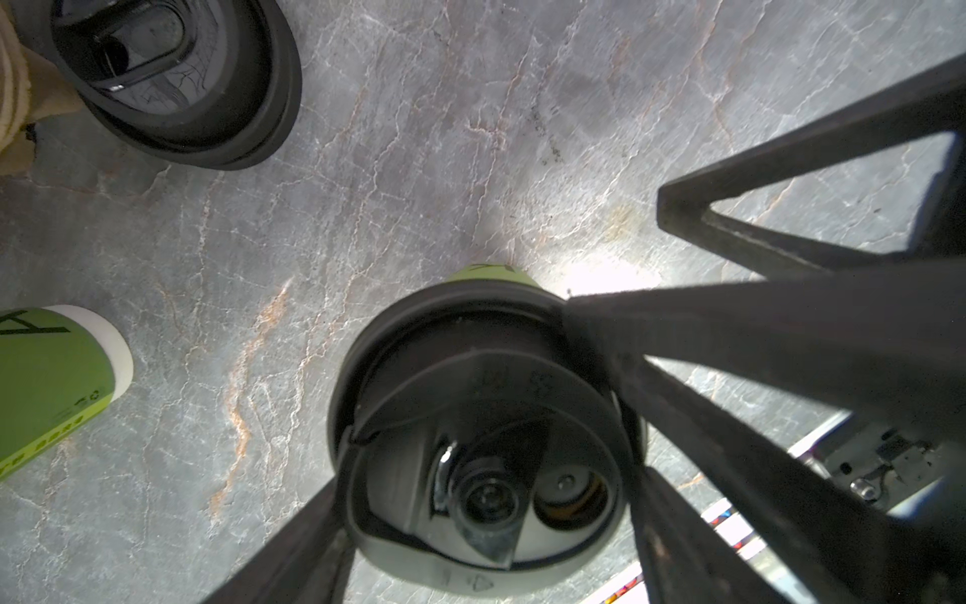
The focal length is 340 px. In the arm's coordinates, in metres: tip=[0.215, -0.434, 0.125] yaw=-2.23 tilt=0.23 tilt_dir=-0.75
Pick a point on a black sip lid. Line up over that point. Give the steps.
Black sip lid: at (486, 418)
Where the gripper would land: (486, 494)
Offset right in the image ≈ -0.001 m
Offset up in the image ≈ 0.029 m
Image right, in the arm's axes = (cos(yaw), sin(yaw)) = (cos(-2.23), sin(-2.23)) = (-0.612, -0.790)
Image up, in the arm's axes = (-sin(yaw), cos(yaw)) = (0.790, -0.612)
Move = offset right × image right + offset up × image up = -0.001 × (-0.612, -0.790) + 0.029 × (0.790, -0.612) = (0.024, -0.017) m
New position = tip + move = (0.215, -0.434) + (0.024, -0.017) = (0.239, -0.451) m
Distance to move = √(0.024² + (-0.017)²) = 0.029 m
Lined up before the move (within 0.02 m)? 0.029 ≥ 0.02, so no
